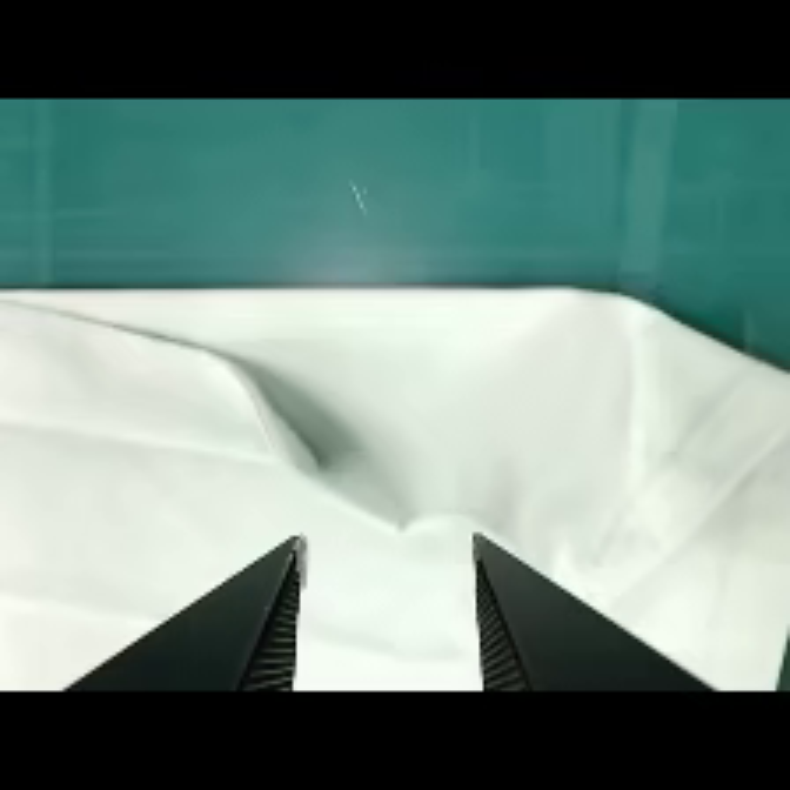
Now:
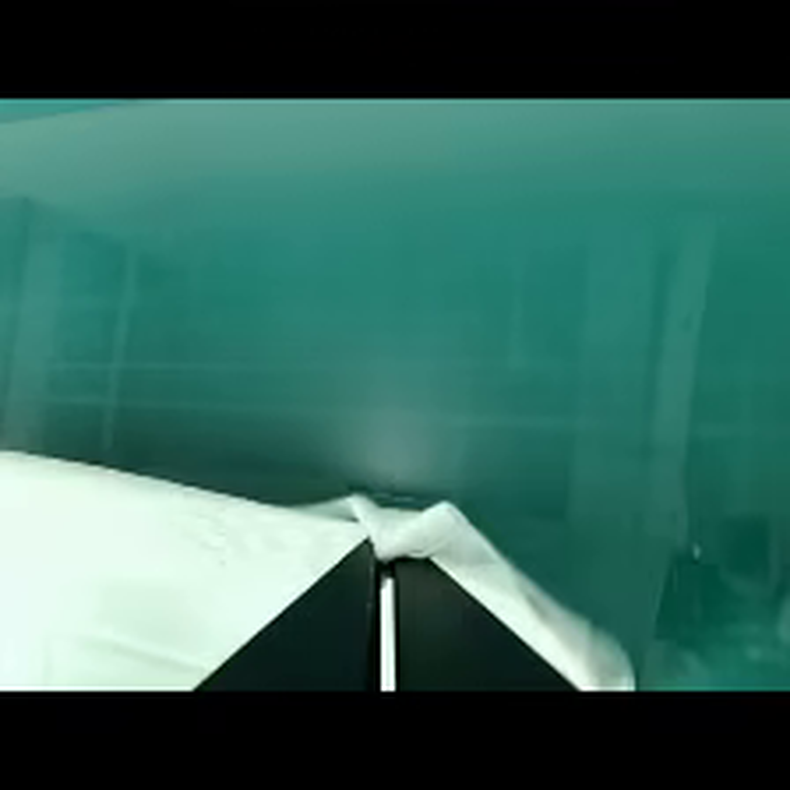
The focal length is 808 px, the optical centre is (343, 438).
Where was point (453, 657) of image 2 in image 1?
on the gripper
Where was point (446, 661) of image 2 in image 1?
on the gripper
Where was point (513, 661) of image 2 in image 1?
on the gripper
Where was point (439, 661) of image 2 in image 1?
on the gripper
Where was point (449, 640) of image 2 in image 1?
on the gripper
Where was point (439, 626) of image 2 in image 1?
on the gripper
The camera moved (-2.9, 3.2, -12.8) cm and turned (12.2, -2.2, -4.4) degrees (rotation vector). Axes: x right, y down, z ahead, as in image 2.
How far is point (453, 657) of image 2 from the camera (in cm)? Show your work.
Match in image 1: it moves with the camera, so can't triangulate
Depth ≈ 11.6 cm
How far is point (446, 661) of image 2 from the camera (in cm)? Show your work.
Match in image 1: it moves with the camera, so can't triangulate
Depth ≈ 11.6 cm
